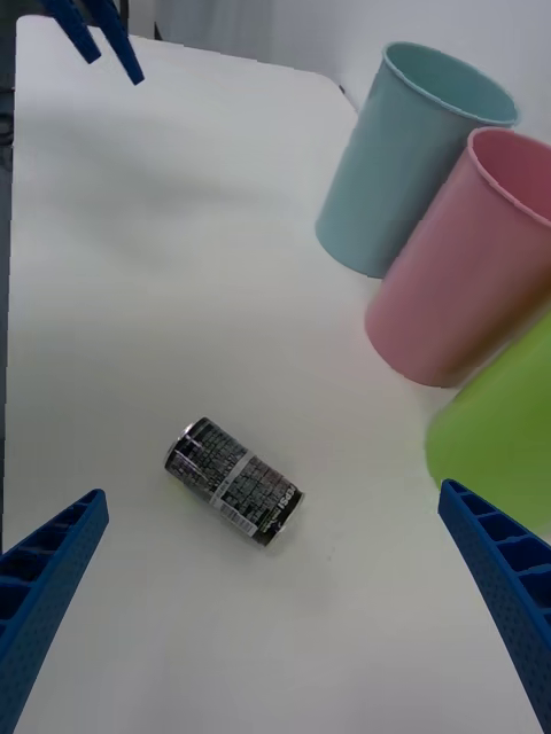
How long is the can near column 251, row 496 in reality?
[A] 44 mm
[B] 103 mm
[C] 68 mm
B
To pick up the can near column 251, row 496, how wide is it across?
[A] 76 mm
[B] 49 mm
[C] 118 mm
B
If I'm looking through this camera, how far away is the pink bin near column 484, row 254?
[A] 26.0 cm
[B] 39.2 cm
B
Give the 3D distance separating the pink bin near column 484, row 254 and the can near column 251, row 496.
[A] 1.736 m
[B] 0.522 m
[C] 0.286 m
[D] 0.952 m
C
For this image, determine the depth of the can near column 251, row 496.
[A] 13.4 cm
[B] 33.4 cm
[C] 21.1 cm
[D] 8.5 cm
B
